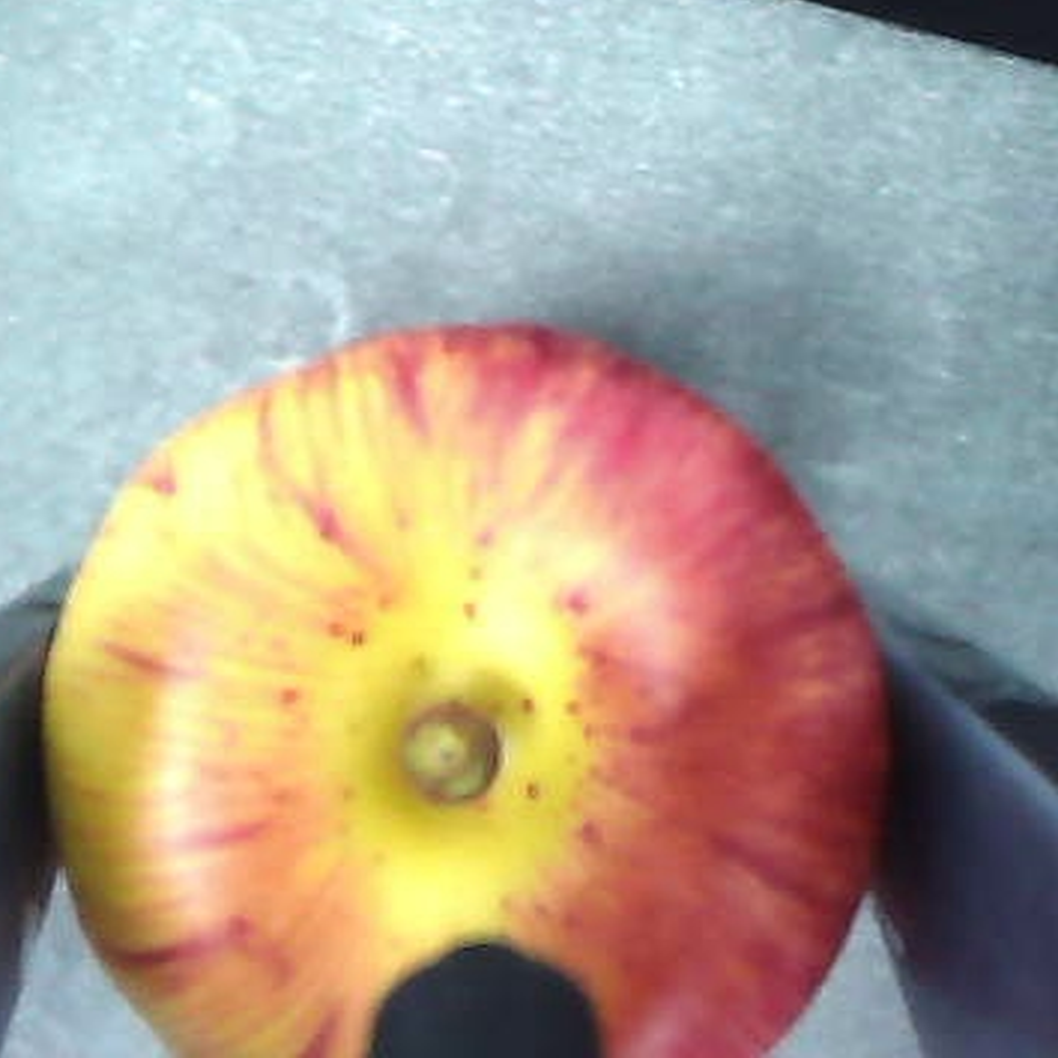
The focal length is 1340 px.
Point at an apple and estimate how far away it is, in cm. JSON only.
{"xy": [461, 641], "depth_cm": 9.6}
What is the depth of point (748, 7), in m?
0.19
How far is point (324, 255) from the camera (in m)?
0.18
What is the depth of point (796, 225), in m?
0.18
